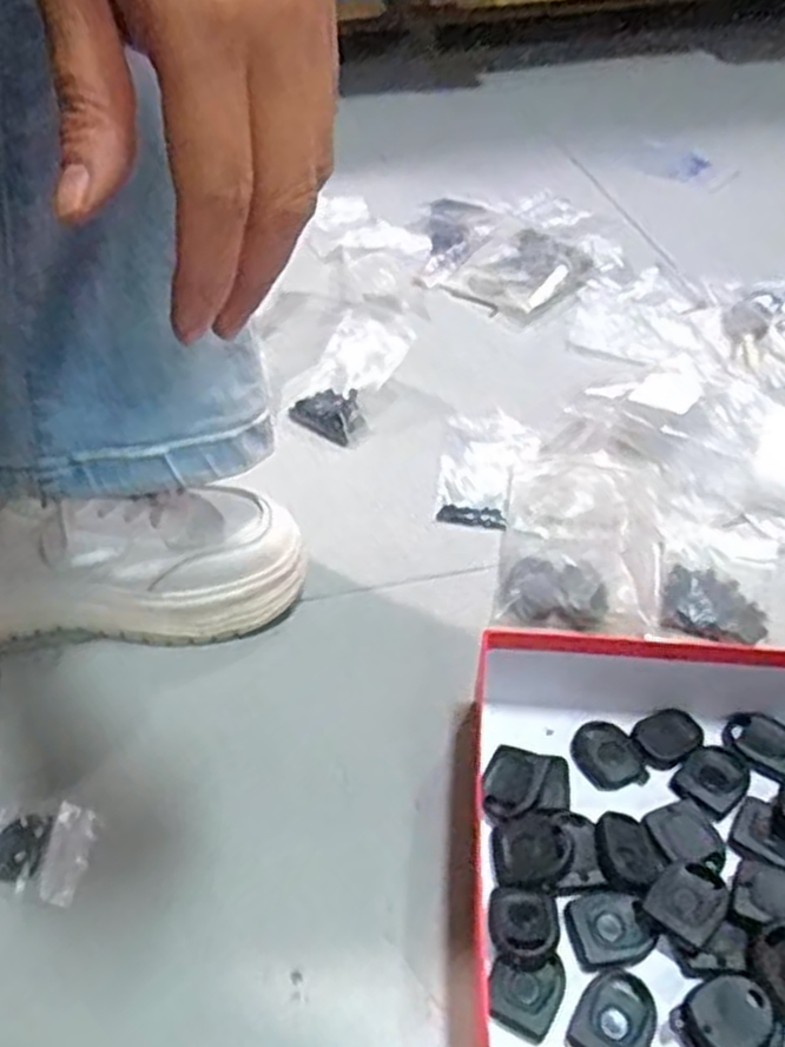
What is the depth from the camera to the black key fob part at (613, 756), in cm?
49.0
